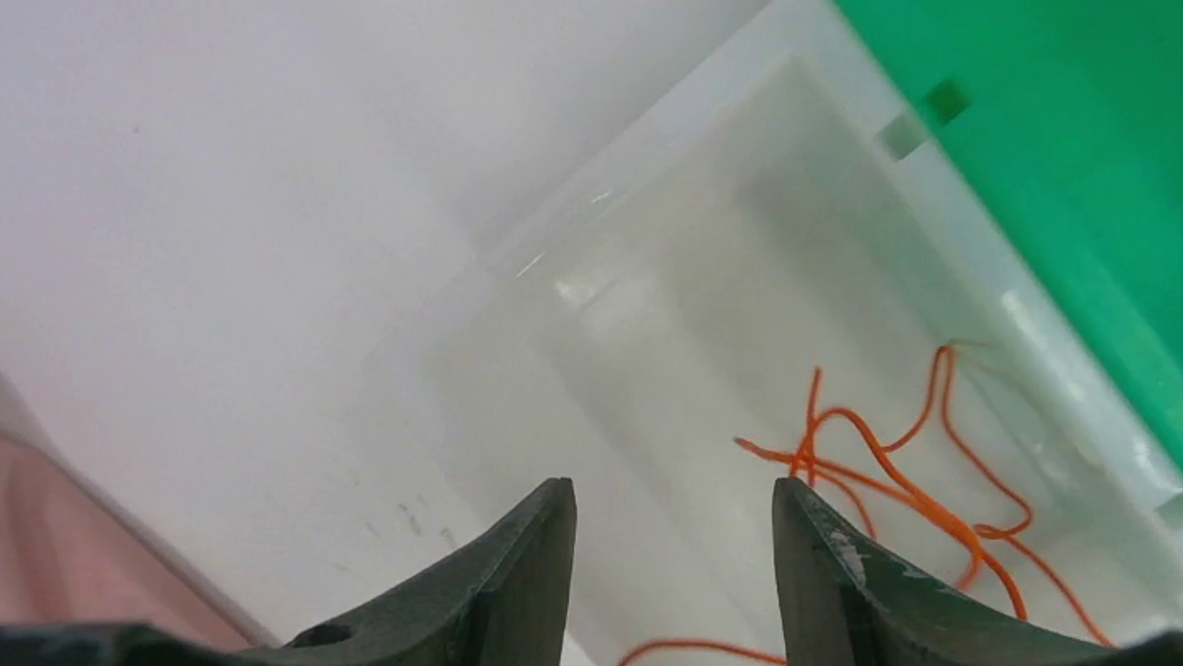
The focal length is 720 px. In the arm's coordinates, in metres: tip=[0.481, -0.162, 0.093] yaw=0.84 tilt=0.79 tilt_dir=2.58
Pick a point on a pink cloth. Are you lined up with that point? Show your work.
Pink cloth: pixel (60, 566)
Where the gripper would land, going straight down: (717, 435)
Gap right in the picture: about -0.225 m
Gap up in the picture: about -0.046 m
Picture right, in the arm's axes = (cos(yaw), sin(yaw)) = (cos(0.84), sin(0.84)) = (0.667, 0.745)
Picture up, in the arm's axes = (-sin(yaw), cos(yaw)) = (-0.745, 0.667)
Move = gap right * picture right + gap up * picture up = -0.225 * (0.667, 0.745) + (-0.046) * (-0.745, 0.667) = (-0.116, -0.198) m
Goal = tip + move = (0.481, -0.162) + (-0.116, -0.198) = (0.365, -0.360) m
Distance to move = sqrt((-0.116)^2 + (-0.198)^2) = 0.229 m
Lined up (within 0.02 m)? 0.229 >= 0.02, so no
